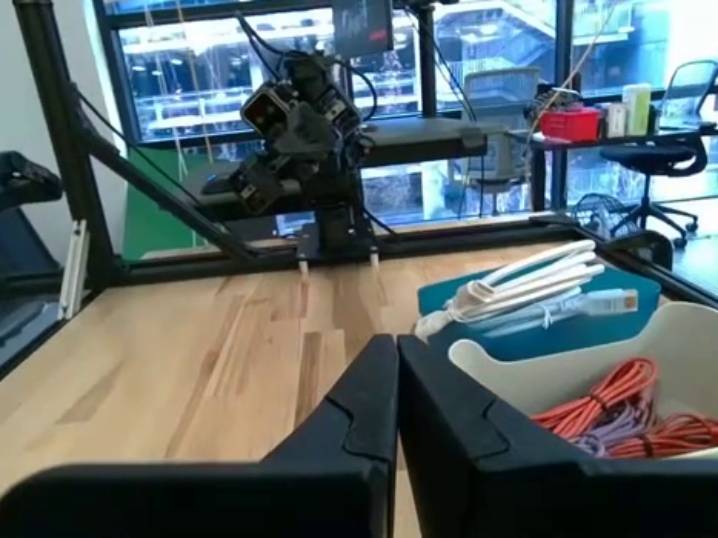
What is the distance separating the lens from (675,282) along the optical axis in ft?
1.831

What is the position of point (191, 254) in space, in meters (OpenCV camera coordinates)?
(-0.268, -0.023, 0.796)

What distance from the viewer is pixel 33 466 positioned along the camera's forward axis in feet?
1.231

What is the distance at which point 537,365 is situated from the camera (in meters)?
0.353

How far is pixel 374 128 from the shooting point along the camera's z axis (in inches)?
48.92

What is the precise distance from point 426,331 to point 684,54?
4.023 meters

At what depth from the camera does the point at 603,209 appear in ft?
11.038

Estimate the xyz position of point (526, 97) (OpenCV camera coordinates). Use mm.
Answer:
(994, -1017, 2958)

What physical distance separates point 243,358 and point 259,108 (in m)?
0.286

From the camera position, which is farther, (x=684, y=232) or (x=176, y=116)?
(x=176, y=116)

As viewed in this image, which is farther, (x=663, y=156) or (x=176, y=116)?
(x=176, y=116)

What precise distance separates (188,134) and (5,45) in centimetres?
110.1

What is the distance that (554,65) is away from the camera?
135.76 inches

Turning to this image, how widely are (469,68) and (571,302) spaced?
3420 millimetres

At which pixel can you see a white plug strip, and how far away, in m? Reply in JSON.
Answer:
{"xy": [540, 288], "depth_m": 0.373}

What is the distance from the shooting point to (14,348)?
569 mm

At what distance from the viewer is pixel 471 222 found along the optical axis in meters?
0.884

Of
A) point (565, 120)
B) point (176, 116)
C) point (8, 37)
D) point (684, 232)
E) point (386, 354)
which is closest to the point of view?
point (386, 354)
